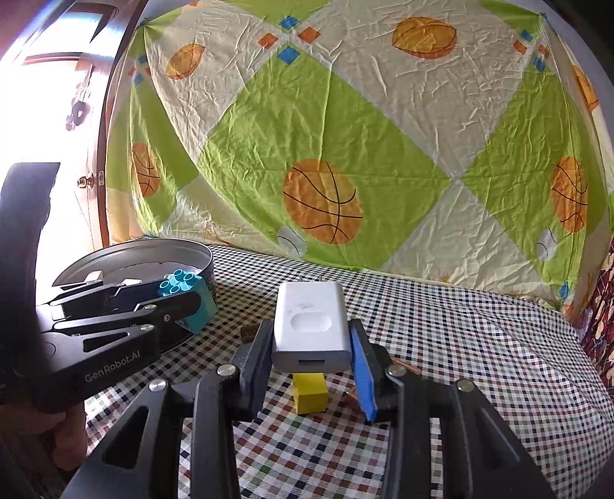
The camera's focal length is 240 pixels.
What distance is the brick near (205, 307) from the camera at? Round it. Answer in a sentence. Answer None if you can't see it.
The range from the camera to the brick near (205, 307) is 17 centimetres.
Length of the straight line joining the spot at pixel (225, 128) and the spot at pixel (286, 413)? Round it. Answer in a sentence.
The actual distance between the spot at pixel (225, 128) and the spot at pixel (286, 413) is close to 50 centimetres.
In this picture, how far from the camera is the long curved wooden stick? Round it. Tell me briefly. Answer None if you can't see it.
None
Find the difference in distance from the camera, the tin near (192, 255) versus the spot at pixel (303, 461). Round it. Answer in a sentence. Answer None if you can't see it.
The depth of the tin near (192, 255) exceeds that of the spot at pixel (303, 461) by 25 centimetres.
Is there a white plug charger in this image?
Yes.
